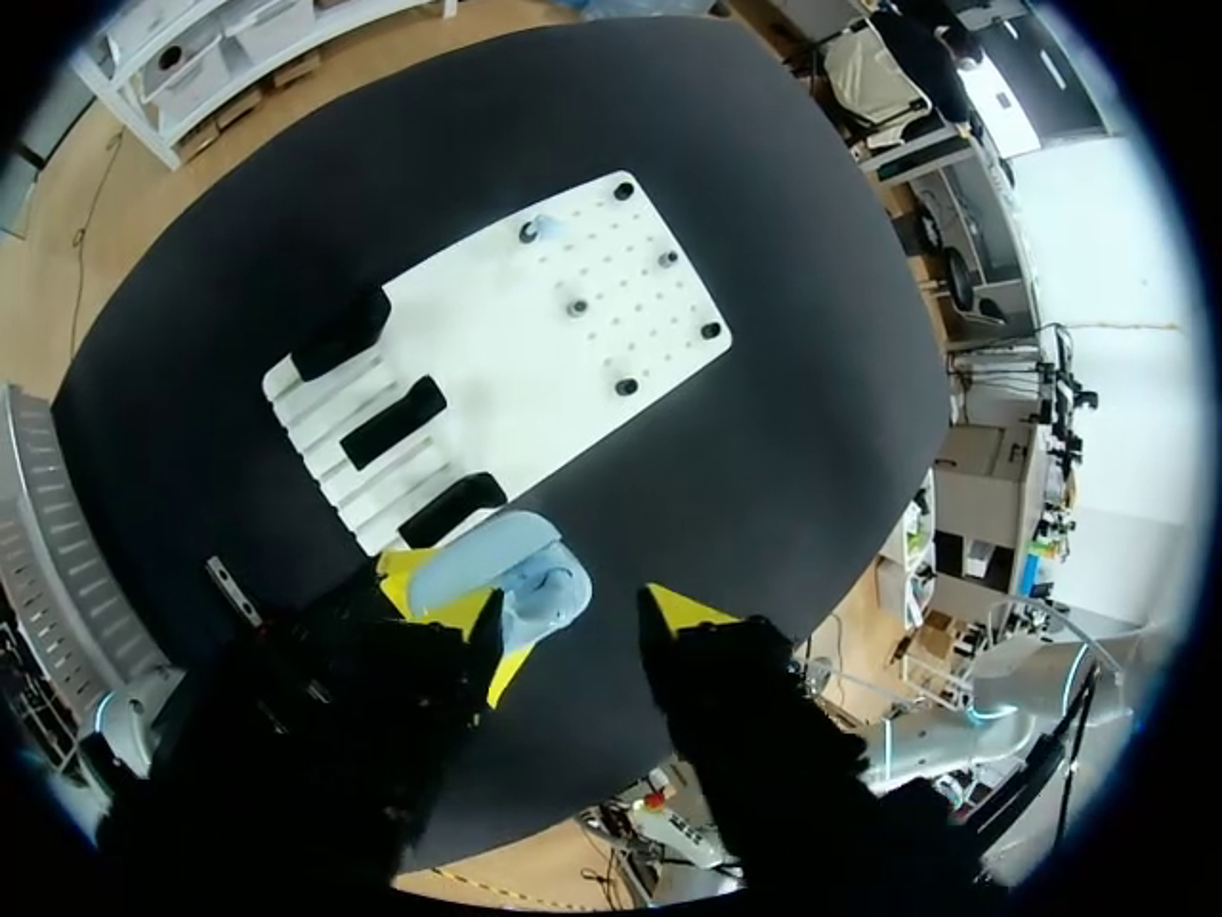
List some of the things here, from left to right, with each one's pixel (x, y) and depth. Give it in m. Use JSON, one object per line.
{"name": "white plastic board", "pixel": [556, 323], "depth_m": 0.248}
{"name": "white shelf", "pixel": [900, 564], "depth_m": 1.258}

